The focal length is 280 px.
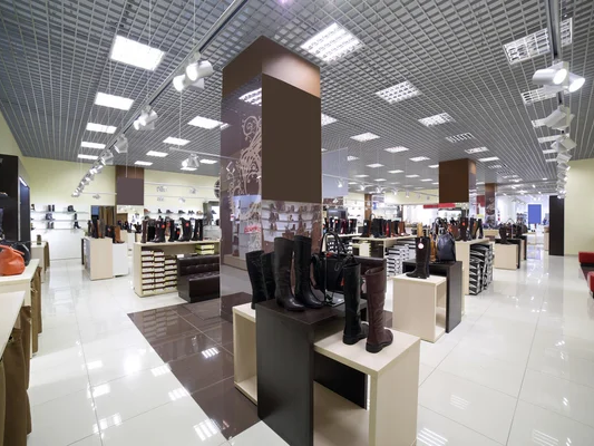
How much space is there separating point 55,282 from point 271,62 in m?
7.21

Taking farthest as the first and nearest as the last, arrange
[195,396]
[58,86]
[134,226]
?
[134,226], [58,86], [195,396]

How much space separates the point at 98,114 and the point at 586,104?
1048 centimetres

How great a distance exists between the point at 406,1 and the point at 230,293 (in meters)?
4.09

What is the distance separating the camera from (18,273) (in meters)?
2.74

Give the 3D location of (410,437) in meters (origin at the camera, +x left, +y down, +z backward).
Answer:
(-0.69, 1.31, -1.75)

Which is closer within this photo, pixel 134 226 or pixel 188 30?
pixel 188 30

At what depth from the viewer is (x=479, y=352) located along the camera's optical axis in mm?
3168

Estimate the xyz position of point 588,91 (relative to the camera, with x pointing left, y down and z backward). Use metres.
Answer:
(-5.50, -2.47, -5.49)

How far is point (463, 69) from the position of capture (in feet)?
15.0

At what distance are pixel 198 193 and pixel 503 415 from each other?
571 inches

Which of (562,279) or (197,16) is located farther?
(562,279)

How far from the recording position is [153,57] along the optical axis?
4122 millimetres

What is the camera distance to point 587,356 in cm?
313

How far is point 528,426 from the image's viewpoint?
2.04 m

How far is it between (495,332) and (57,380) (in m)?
4.95

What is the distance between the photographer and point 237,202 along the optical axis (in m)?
3.56

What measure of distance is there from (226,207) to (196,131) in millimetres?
4632

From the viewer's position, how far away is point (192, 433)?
1.94 meters

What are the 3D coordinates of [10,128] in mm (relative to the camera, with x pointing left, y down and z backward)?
(7483, -2458, -7121)

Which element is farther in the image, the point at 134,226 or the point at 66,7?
the point at 134,226

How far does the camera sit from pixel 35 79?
4.67 meters

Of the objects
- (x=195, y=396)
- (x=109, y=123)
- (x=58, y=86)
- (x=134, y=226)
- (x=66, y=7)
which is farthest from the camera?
(x=134, y=226)
